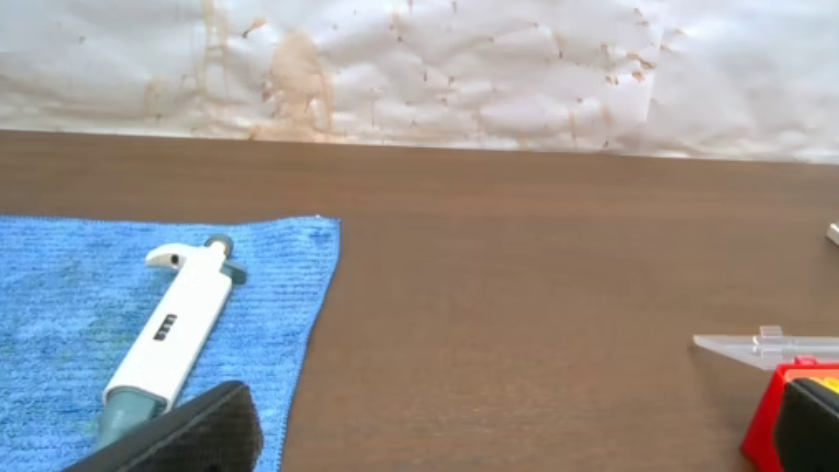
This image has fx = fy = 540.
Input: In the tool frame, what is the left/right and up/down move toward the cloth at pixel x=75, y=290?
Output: Left: 0.293 m, down: 0.125 m
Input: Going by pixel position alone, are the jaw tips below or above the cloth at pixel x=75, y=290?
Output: Below
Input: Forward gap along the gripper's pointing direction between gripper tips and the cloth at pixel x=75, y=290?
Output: 0.200 m
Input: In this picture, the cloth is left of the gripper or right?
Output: Left
